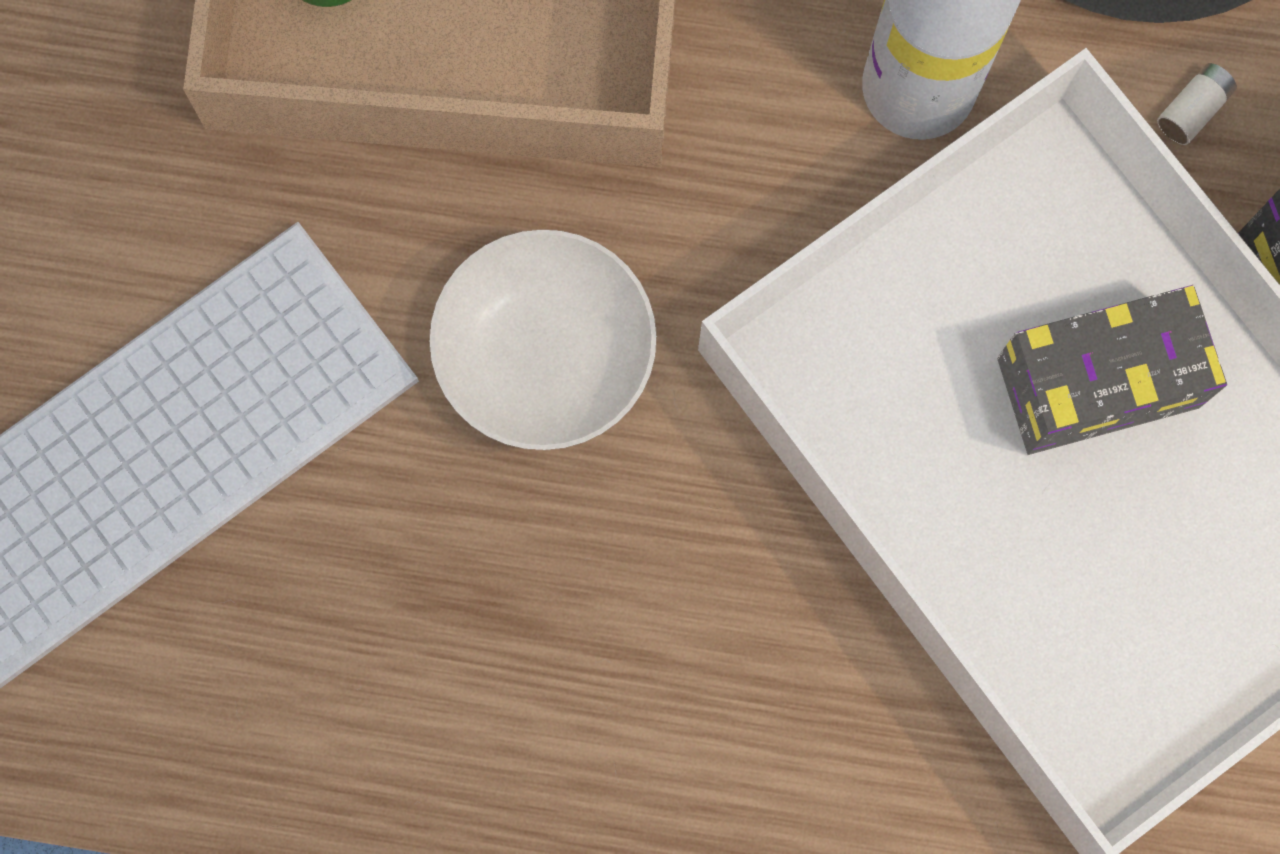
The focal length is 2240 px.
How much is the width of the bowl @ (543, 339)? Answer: ~14 cm
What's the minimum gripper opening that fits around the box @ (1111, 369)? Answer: ~8 cm
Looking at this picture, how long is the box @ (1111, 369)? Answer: ~13 cm
